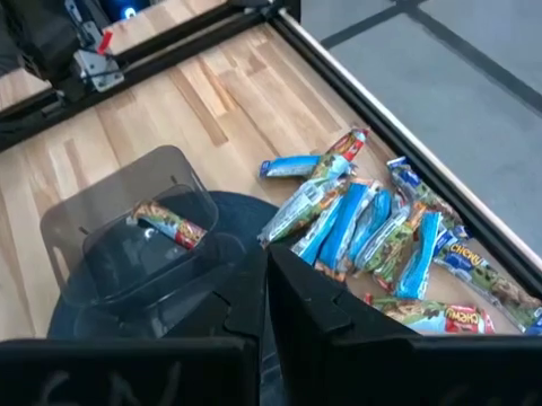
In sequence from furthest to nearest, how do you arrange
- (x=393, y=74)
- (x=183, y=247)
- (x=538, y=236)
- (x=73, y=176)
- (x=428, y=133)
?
(x=393, y=74) > (x=428, y=133) > (x=538, y=236) > (x=73, y=176) > (x=183, y=247)

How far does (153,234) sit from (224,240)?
133 mm

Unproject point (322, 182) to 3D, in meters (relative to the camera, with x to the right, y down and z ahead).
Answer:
(0.063, -0.026, 0.467)

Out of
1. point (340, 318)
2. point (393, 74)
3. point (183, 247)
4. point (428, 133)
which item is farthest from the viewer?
point (393, 74)

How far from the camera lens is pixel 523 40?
174.9cm

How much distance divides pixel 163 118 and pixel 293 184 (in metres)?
0.24

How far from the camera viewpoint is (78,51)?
560mm

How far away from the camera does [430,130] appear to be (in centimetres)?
154.7

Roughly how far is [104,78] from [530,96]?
1.69 m

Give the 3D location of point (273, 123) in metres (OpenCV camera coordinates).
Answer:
(0.003, -0.122, 0.570)

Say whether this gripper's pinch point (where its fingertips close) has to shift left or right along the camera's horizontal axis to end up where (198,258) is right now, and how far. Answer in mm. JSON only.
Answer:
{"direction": "left", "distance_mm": 86}

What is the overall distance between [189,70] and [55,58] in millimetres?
213

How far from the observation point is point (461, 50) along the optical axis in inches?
68.63

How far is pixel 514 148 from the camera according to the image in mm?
1490

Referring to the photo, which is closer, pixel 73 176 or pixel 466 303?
pixel 466 303

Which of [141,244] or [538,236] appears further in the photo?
[538,236]

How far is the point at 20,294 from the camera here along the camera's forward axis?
0.47 metres

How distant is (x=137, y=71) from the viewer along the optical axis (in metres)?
0.62

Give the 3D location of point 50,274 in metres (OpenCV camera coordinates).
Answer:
(-0.302, 0.098, 0.478)

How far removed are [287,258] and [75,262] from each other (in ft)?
1.46

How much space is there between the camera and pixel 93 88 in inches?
23.44

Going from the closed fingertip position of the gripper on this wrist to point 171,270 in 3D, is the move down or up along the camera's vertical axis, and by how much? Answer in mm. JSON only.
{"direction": "down", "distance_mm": 59}

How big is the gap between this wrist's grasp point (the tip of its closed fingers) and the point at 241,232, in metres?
0.38

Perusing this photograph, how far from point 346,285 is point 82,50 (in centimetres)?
54.2

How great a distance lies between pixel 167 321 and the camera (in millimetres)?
435

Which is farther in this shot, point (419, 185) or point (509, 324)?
point (419, 185)

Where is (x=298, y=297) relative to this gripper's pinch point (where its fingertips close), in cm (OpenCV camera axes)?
(0.5, 0.1, -3.5)
